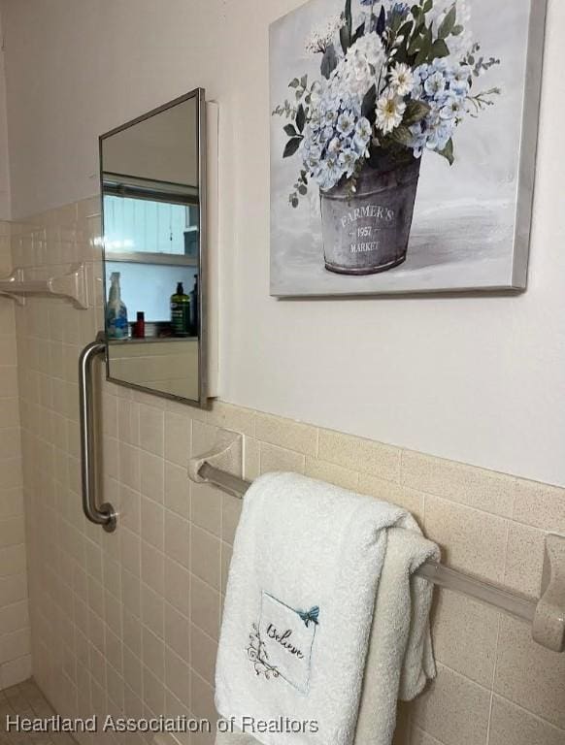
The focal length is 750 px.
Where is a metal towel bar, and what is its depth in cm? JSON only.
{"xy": [425, 570], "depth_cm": 115.9}
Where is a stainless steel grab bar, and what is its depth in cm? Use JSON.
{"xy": [86, 441], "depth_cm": 194.8}
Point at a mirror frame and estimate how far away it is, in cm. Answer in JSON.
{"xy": [200, 248], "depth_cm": 155.5}
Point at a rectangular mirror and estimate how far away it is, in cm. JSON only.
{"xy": [158, 248], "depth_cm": 170.0}
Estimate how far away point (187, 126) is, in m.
1.544
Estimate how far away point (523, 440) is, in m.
1.122
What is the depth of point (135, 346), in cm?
181.2
